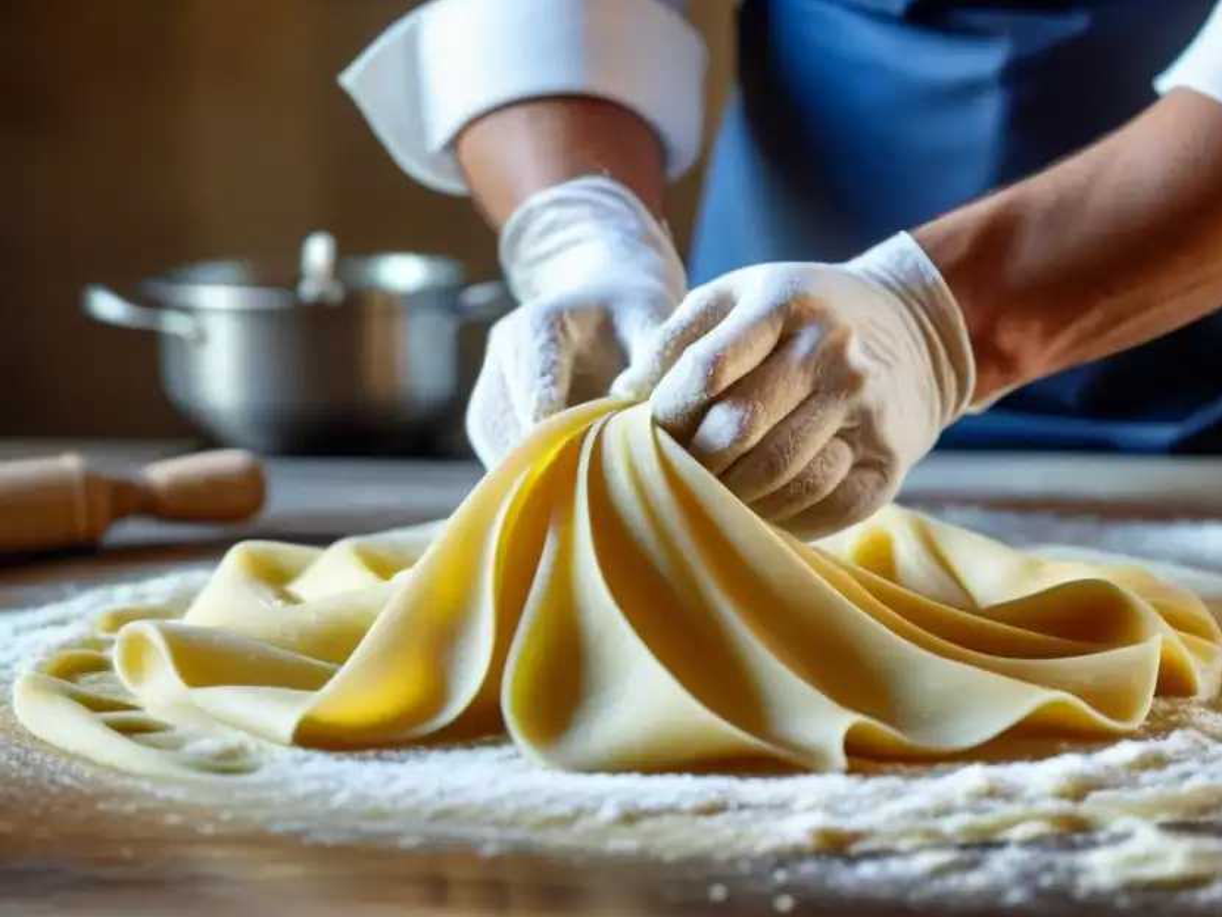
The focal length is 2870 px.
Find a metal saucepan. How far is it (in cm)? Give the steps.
Location: (309, 348)
Edge pixels: (86, 311), (505, 311)
Size in pixels = 505 - 86 = 419 px
True size ≈ 23.9 cm
Depth = focal length · true size / size in pixels = 2870 · 23.9 / 419 = 163.7 cm
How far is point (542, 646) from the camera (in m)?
1.019
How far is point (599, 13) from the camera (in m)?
1.395
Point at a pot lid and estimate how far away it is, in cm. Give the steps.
Location: (305, 278)
Edge pixels: (142, 287), (464, 270)
Size in pixels = √((464 - 142)² + (287 - 270)²) = 322 px
True size ≈ 20.2 cm
Depth = focal length · true size / size in pixels = 2870 · 20.2 / 322 = 180.0 cm
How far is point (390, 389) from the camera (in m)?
1.644
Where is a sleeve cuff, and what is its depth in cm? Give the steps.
Location: (526, 65)
Edge pixels: (342, 83), (704, 49)
Size in pixels = √((704 - 342)² + (83 - 49)²) = 364 px
True size ≈ 17.8 cm
Depth = focal length · true size / size in pixels = 2870 · 17.8 / 364 = 140.3 cm
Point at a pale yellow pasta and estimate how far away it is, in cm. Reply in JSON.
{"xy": [650, 629], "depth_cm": 102.3}
